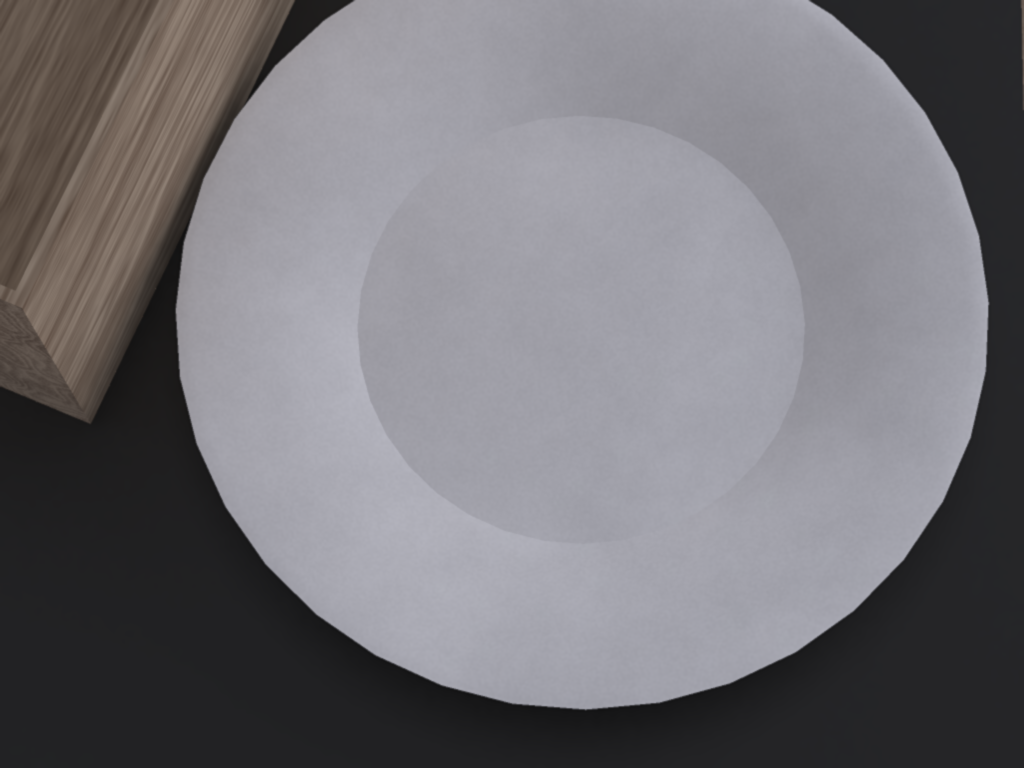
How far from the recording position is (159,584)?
1.902ft

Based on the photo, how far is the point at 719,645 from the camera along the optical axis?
0.559 meters

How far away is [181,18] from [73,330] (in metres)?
0.063

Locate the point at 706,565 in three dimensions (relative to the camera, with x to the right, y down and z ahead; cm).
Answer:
(3.8, 3.6, 56.9)

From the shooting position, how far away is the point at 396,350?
588 mm

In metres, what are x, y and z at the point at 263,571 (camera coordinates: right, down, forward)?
(-0.050, 0.037, 0.580)

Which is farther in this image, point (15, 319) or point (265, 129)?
point (265, 129)

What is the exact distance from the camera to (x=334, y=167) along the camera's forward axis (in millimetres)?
592

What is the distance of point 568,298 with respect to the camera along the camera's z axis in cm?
59.1

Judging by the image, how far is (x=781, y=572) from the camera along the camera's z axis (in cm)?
56.5

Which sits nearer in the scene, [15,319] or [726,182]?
[15,319]

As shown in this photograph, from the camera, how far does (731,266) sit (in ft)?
1.942

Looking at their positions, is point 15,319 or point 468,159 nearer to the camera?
point 15,319

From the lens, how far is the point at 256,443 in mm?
573

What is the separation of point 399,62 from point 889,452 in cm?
12.8

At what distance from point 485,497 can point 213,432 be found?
56 mm

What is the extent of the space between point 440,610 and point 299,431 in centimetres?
4.6

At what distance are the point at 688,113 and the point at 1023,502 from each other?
0.105m

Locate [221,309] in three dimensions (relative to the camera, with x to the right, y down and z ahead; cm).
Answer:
(-5.8, -1.5, 58.0)

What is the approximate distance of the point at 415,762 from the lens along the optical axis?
0.569m

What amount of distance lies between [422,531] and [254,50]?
107 mm
